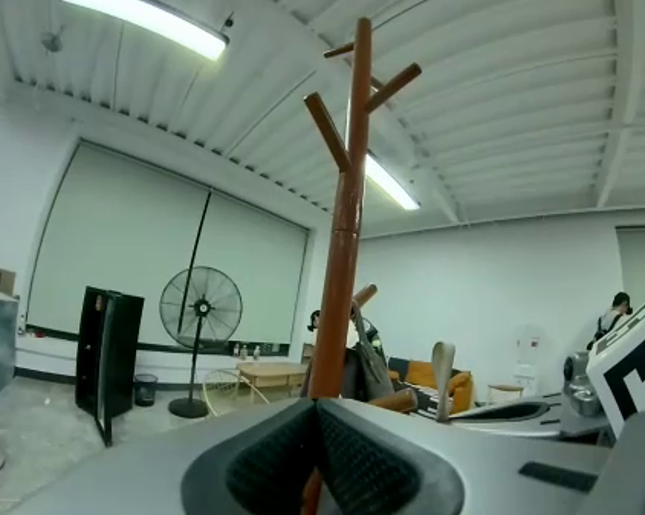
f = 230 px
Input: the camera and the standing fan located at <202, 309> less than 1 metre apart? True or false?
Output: False
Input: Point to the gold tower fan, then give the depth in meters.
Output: No gold tower fan in view, so I can't say.
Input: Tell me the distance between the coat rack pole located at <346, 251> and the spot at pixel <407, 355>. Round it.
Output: About 4.5 metres
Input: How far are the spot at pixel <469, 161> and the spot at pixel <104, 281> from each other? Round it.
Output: About 5.0 metres
